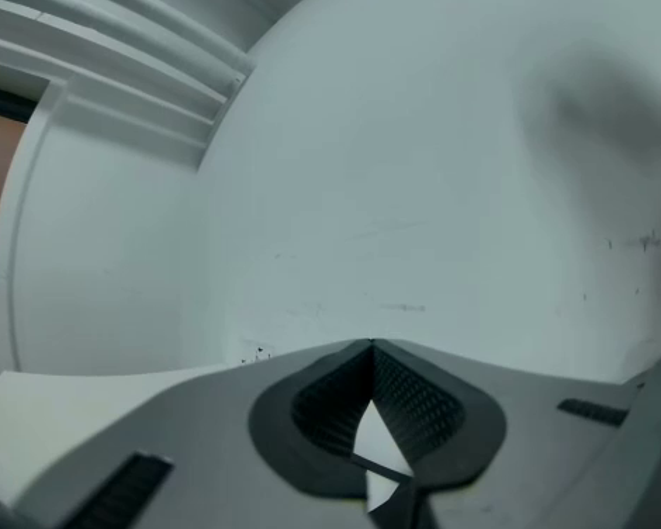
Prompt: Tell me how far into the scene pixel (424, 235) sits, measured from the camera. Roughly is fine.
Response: Pixel (424, 235) has a depth from the camera of 23 centimeters.

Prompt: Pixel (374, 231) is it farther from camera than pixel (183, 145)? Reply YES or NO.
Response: NO

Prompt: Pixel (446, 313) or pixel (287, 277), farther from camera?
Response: Of pixel (446, 313) and pixel (287, 277), the one farther from the camera is pixel (287, 277).

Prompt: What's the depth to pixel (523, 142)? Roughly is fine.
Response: The estimated depth of pixel (523, 142) from the camera is 15 centimeters.

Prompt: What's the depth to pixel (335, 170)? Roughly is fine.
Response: The z-distance from the camera to pixel (335, 170) is 34 centimeters.

